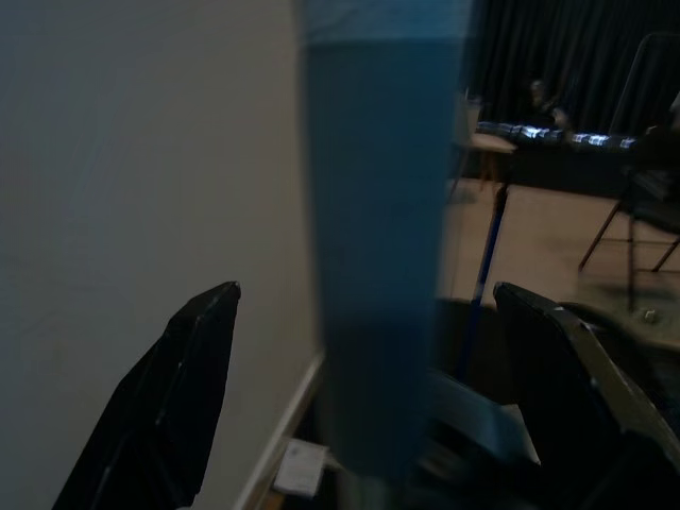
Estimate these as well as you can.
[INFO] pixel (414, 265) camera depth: 90 mm
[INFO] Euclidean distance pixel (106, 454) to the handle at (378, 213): 61 mm
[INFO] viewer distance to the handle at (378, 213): 86 mm
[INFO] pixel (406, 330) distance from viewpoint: 98 mm
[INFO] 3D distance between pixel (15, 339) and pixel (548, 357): 364 mm
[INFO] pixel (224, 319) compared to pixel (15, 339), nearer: pixel (224, 319)
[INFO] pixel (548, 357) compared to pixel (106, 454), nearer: pixel (106, 454)
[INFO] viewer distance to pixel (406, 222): 87 mm
